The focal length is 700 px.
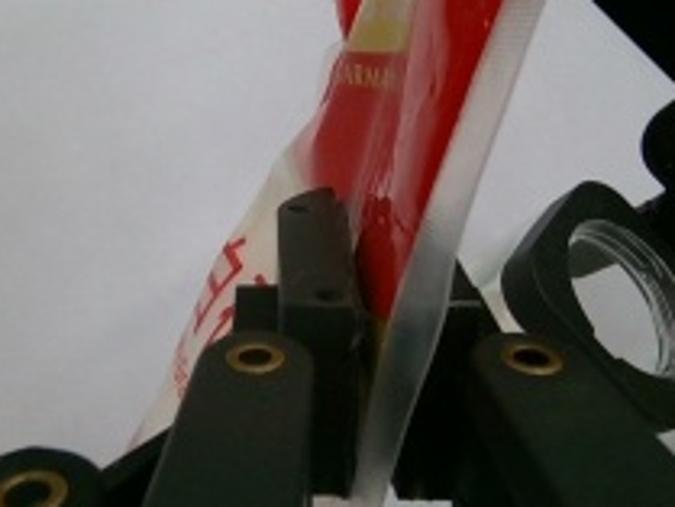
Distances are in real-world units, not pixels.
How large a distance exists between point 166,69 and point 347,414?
239mm

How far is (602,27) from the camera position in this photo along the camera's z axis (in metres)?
0.494

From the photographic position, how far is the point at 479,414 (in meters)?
0.073

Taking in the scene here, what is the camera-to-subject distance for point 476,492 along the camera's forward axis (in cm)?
7.8

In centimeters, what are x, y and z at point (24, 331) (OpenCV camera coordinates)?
(-10.0, 2.5, 21.5)

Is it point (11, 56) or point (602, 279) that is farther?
point (602, 279)

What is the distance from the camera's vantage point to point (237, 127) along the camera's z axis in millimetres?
295

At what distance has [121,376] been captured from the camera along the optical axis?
8.81 inches

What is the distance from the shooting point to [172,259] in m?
0.252

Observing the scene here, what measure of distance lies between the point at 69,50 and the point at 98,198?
0.069 meters

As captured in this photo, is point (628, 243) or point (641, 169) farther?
point (641, 169)

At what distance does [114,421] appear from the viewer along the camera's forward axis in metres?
0.217

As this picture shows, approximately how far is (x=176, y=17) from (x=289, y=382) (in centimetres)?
27.1

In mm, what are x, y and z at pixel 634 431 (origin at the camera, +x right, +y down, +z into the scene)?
(26, 16, 65)

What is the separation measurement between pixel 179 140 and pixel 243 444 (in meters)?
0.231

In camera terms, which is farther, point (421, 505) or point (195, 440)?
point (421, 505)

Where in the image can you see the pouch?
[434, 143]

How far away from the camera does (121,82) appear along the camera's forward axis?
0.275 m
